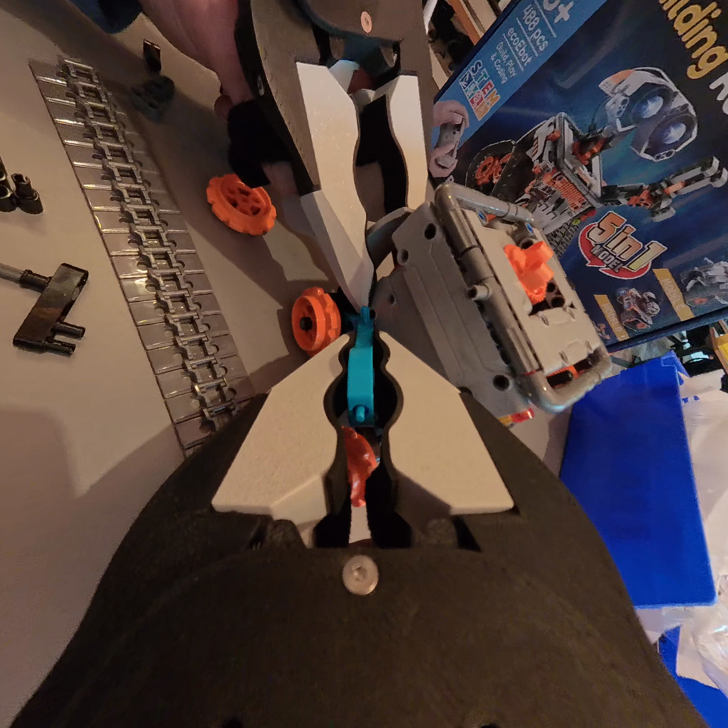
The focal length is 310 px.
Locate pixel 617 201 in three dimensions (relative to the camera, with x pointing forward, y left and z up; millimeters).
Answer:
(257, -214, 137)

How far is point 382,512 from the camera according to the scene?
0.161m

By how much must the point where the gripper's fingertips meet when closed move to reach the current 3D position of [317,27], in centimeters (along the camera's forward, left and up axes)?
(-3.7, 1.8, 11.2)

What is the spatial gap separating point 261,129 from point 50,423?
0.469 ft

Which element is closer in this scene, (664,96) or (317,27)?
(317,27)

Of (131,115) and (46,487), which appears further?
(131,115)

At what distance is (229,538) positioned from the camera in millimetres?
58

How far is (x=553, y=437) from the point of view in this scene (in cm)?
33.2

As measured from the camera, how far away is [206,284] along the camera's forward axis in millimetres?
166

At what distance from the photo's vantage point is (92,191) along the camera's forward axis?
0.484ft

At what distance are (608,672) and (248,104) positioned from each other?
18.9 centimetres

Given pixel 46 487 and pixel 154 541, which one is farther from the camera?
pixel 46 487

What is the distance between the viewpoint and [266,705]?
0.038 metres

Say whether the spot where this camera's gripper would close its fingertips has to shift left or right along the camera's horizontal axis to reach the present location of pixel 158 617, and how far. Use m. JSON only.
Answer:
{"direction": "left", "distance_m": 0.030}

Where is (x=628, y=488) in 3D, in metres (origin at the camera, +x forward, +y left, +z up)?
(0.248, -0.215, -0.101)

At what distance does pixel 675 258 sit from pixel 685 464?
0.161 metres

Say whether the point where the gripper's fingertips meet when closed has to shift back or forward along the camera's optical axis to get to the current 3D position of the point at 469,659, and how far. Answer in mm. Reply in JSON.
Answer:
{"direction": "back", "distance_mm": 111}

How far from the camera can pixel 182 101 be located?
19.6 centimetres

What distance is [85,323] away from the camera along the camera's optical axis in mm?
131

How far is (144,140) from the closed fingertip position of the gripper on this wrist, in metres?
0.167

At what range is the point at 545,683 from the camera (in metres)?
0.039

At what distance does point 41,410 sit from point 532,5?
0.445 metres

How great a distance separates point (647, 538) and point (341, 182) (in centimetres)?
29.4

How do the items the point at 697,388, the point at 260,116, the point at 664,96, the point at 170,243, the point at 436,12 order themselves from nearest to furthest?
the point at 260,116 → the point at 170,243 → the point at 664,96 → the point at 697,388 → the point at 436,12

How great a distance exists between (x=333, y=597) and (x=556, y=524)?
0.148ft

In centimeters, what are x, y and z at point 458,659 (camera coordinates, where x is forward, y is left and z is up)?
(4.1, -1.3, -4.0)

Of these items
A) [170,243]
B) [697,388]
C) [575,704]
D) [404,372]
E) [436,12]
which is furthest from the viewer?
[436,12]
